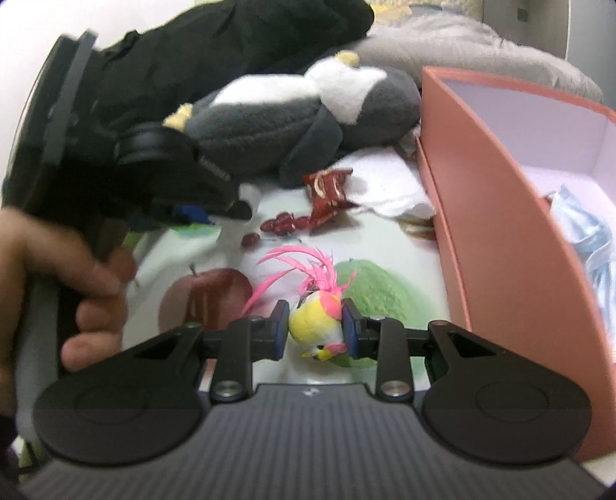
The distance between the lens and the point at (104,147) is 9.9 centimetres.
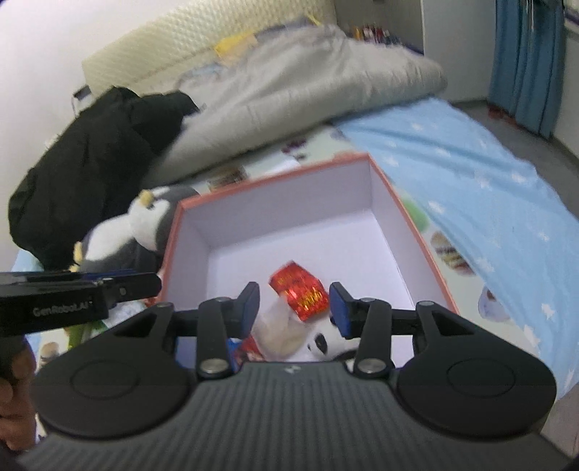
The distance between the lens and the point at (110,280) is 14.1 centimetres.
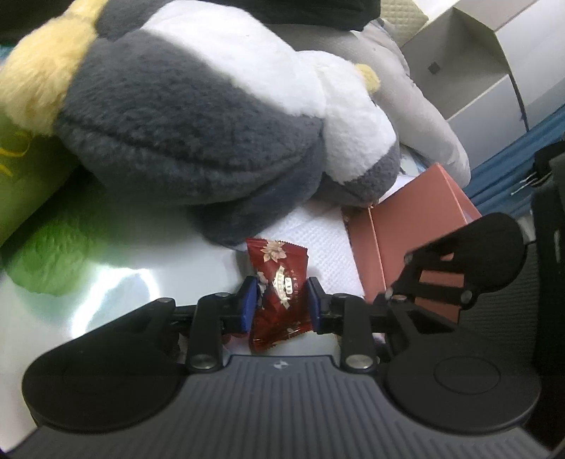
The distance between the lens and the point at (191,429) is 3.7 centimetres.
